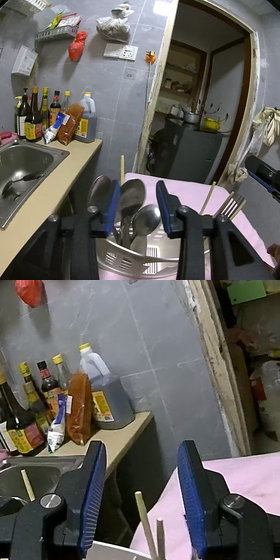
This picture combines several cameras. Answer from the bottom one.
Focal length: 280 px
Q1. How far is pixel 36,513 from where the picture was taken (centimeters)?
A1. 8

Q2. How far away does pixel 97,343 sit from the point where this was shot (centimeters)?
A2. 80

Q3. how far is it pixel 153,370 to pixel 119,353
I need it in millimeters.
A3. 113

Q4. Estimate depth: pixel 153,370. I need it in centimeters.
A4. 77

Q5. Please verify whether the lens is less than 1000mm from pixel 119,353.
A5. yes

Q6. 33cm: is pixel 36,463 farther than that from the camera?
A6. yes

